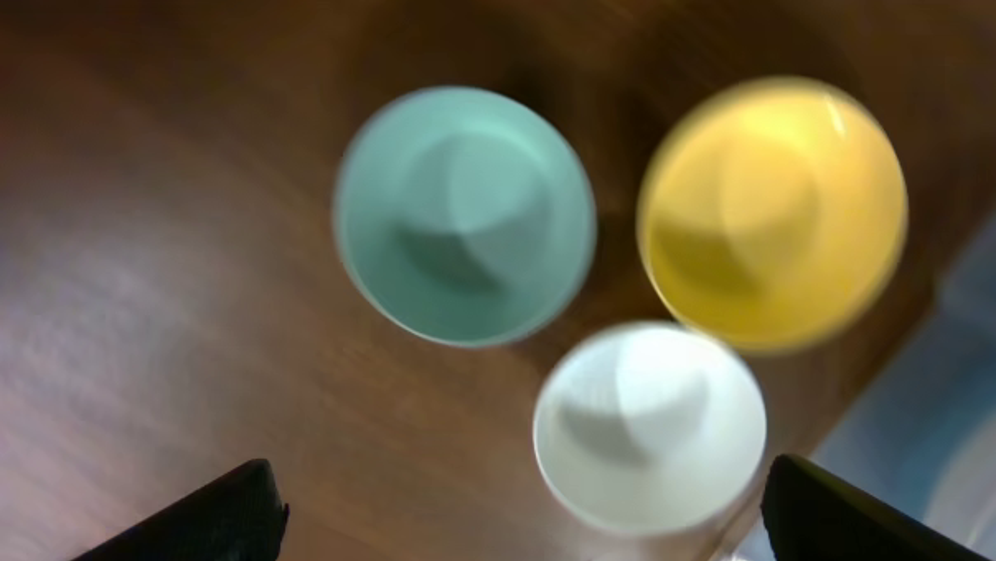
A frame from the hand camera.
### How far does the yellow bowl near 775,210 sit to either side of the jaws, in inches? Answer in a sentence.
The lateral offset of the yellow bowl near 775,210 from the gripper fingertips is 5.2 inches to the right.

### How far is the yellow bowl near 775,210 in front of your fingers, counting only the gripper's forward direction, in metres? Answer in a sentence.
The gripper's remaining advance to be level with the yellow bowl near 775,210 is 0.209 metres.

